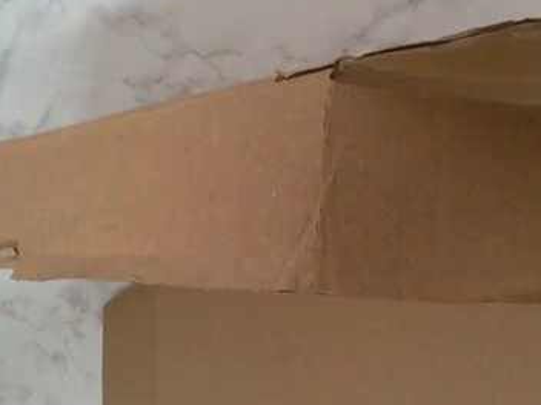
Q: Work out how far pixel [392, 154] is from the camera's viewpoint. Reply in plain English.
A: The depth of pixel [392, 154] is 4.7 in.
Q: Checking: how far is pixel [96, 98] from my camera right now? Reply in plain English.
A: The scene depth at pixel [96, 98] is 19.3 in.
Q: Depth check: which is nearer the camera, pixel [56, 36] or pixel [208, 347]? Reply in plain English.
A: Pixel [56, 36] and pixel [208, 347] differ in depth, and the closer of them is pixel [208, 347].
Q: Of pixel [71, 71] and pixel [481, 238], which has the smaller depth? Reply in plain English.
A: From the camera's viewpoint, the closer of pixel [71, 71] and pixel [481, 238] is pixel [481, 238].
Q: how far is pixel [357, 95] from pixel [208, 347] in real life
Reply in plain English.
A: Measured point to point, pixel [208, 347] and pixel [357, 95] are 11.5 in apart.
Q: For this image, determine the depth of pixel [357, 95]. Reply in plain English.
A: Measured from the camera, pixel [357, 95] is 4.8 in away.
